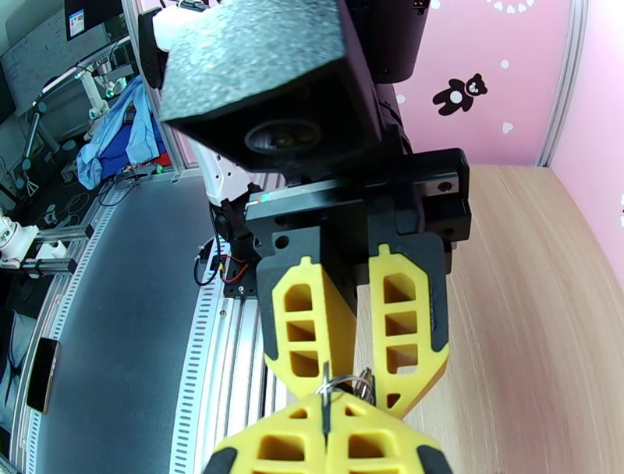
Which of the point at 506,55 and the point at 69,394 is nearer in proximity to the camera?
the point at 69,394

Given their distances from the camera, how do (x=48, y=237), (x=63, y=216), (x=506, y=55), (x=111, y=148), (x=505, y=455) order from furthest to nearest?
1. (x=63, y=216)
2. (x=111, y=148)
3. (x=48, y=237)
4. (x=506, y=55)
5. (x=505, y=455)

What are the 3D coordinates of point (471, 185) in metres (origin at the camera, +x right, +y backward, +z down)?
(0.344, -0.692, -0.138)

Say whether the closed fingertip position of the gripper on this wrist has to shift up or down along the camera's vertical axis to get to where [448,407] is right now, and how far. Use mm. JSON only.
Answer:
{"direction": "down", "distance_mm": 175}

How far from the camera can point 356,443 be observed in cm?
7.2

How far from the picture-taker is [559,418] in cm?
33.4

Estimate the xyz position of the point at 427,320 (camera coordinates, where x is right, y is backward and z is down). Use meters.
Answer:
(0.033, -0.099, 0.024)

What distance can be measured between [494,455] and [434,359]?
394 millimetres

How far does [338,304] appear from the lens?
0.130 meters

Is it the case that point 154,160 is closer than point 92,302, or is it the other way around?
point 92,302

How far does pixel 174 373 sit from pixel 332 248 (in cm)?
42.6

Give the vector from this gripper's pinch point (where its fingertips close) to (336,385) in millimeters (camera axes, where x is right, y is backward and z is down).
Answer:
(2, -13, -2)

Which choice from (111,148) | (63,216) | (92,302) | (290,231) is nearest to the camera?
(290,231)

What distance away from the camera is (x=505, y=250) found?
22.00 inches

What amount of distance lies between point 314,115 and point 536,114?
92.9 centimetres

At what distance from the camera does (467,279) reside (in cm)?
52.4

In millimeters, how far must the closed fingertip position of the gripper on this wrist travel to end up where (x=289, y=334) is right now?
35

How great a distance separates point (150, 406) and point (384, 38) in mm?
522

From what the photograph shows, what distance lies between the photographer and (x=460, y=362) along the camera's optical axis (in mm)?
428

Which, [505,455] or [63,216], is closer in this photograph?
[505,455]

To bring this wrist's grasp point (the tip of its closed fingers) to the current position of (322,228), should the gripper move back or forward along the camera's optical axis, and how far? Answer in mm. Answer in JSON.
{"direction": "forward", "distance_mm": 43}

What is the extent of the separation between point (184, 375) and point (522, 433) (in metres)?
0.511

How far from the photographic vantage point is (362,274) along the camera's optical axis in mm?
156

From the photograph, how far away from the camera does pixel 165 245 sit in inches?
24.34

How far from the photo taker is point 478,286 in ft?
1.681

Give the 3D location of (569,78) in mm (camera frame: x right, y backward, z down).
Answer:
(655, -571, -443)

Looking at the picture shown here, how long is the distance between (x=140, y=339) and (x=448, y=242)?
0.522 m
